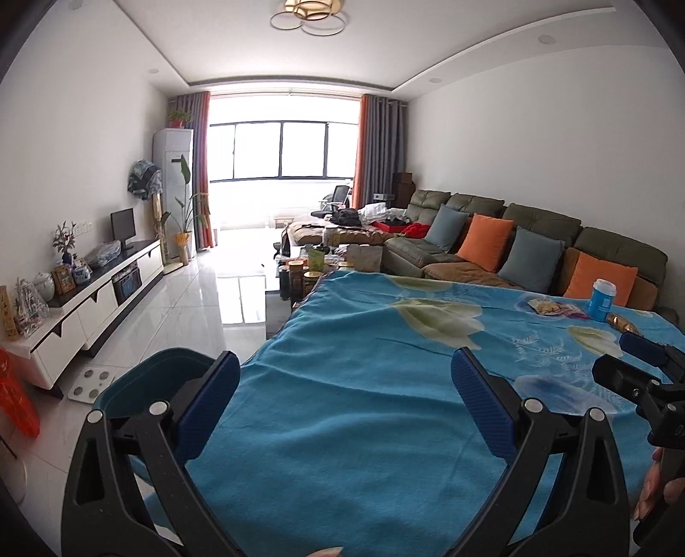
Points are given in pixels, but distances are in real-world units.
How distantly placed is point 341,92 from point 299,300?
347.8 cm

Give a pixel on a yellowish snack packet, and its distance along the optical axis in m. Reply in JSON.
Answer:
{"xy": [544, 306], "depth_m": 0.375}

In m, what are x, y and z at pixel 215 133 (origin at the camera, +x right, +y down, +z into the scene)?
(-2.383, -2.608, 3.873)

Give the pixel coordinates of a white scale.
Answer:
(92, 381)

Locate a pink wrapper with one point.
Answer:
(572, 312)

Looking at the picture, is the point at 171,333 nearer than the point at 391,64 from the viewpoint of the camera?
Yes

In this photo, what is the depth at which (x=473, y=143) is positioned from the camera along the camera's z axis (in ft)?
7.618

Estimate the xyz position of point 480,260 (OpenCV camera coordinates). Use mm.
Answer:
(997, -119, 1780)

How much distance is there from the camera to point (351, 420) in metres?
0.184

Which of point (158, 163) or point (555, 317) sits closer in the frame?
point (555, 317)

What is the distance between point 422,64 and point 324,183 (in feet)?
10.158

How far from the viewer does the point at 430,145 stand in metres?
3.093

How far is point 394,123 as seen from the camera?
11.400 ft

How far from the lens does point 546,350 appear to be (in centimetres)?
27.0

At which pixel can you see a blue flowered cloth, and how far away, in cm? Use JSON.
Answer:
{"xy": [364, 407], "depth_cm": 20.0}

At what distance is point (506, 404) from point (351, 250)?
1165mm

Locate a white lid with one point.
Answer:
(603, 284)

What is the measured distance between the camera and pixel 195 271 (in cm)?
265.3

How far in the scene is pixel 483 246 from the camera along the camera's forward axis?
5.773 ft

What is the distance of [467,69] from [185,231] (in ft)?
12.590

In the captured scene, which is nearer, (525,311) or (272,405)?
(272,405)

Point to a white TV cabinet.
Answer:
[99, 296]

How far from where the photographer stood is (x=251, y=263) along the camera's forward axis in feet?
9.680
